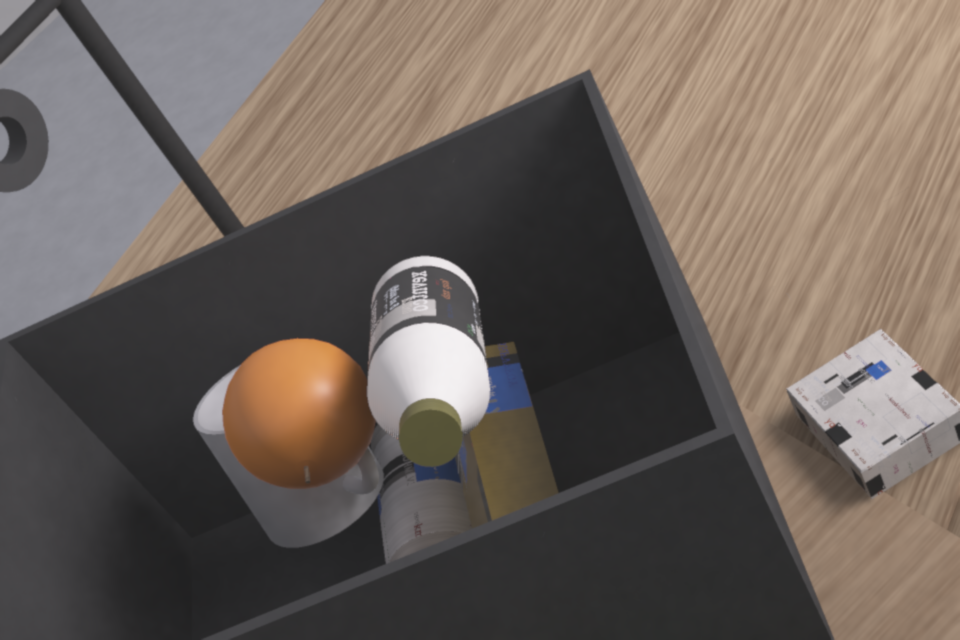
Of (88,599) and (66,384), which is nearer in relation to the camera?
(88,599)

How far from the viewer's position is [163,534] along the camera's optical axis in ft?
3.275

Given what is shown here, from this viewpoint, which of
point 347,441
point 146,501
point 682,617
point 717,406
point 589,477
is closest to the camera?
point 717,406

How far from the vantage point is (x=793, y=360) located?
0.928 m

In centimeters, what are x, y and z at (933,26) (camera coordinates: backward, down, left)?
(-109.3, -22.0, -34.0)

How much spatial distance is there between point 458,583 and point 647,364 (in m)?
0.351

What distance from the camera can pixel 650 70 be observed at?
3.943 feet

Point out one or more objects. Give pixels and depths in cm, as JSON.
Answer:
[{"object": "box", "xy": [877, 413], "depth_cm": 83.7}]

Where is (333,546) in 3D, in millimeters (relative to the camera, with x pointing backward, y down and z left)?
(-977, 152, 98)

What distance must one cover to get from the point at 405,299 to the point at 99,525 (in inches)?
11.15

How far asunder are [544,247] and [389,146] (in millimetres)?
402

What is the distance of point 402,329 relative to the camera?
735mm

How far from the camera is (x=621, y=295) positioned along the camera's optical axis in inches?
37.45

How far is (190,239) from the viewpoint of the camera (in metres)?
1.315

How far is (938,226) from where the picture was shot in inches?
37.59

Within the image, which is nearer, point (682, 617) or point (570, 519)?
point (570, 519)

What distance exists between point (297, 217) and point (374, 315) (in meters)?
0.111

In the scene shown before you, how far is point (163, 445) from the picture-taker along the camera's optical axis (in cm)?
97.7
